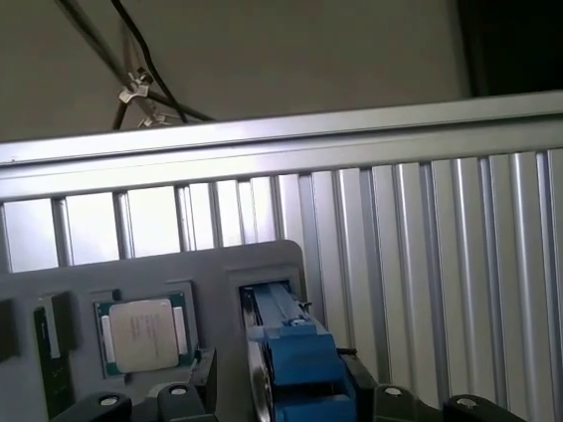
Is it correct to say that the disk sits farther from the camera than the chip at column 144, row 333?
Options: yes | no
no
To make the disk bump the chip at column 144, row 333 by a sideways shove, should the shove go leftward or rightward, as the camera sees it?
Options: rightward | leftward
leftward
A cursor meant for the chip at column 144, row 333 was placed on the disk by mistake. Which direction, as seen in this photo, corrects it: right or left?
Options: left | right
left
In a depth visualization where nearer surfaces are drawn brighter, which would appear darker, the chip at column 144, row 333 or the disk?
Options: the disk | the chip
the chip
